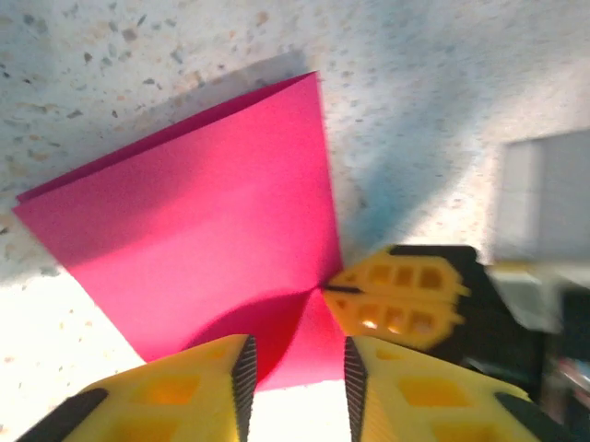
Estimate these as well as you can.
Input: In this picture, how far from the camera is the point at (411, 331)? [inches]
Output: I'd estimate 5.5 inches.
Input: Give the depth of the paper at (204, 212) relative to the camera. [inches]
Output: I'd say 4.7 inches.
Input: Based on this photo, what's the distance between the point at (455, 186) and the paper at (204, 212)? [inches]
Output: About 6.8 inches.
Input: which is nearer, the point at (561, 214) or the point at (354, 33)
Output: The point at (561, 214), I think.
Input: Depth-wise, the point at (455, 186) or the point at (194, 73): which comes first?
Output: Looks like the point at (194, 73).
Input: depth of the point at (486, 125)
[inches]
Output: Around 8.9 inches.
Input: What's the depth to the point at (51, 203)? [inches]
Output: Somewhere near 3.6 inches.
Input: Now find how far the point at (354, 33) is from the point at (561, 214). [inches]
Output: About 3.8 inches.
